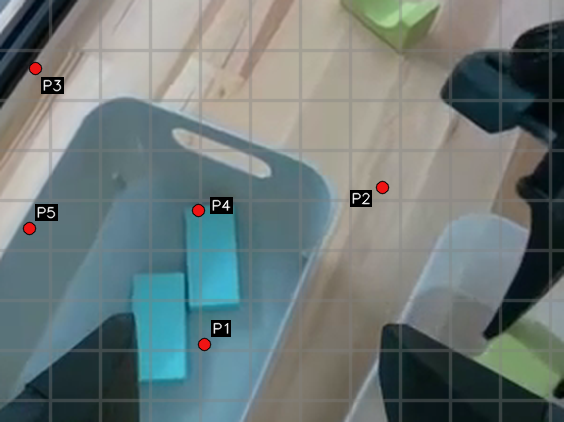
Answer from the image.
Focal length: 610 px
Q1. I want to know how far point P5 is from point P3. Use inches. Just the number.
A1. 6.6

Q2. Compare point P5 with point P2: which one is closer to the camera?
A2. point P5

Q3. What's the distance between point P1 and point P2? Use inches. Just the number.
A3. 5.9

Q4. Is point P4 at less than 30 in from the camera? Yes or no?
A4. yes

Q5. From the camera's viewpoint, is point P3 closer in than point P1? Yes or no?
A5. no

